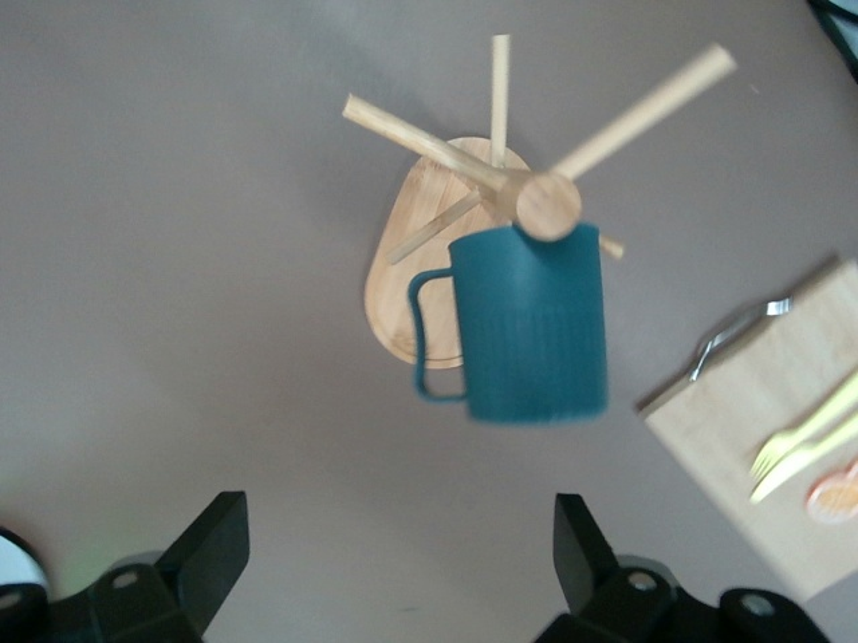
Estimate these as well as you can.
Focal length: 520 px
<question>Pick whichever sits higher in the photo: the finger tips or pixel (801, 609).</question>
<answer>The finger tips.</answer>
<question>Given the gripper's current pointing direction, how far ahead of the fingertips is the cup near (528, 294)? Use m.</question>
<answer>0.086 metres.</answer>
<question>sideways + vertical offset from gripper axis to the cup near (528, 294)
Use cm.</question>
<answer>5.5 centimetres right, then 7.0 centimetres up.</answer>
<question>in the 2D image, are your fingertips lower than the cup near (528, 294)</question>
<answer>Yes.</answer>
